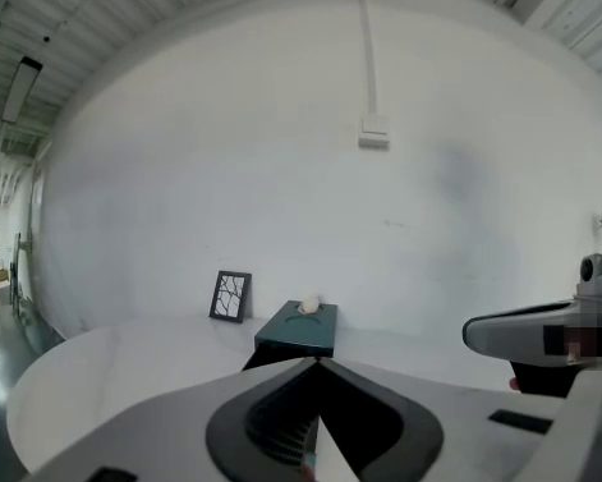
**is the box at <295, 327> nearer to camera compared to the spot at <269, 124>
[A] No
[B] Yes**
B

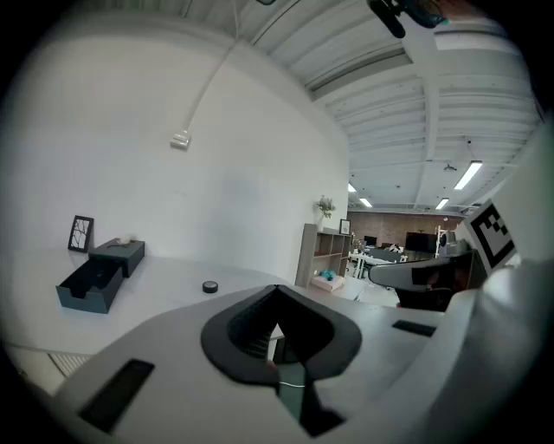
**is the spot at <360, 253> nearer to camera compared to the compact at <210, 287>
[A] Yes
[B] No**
B

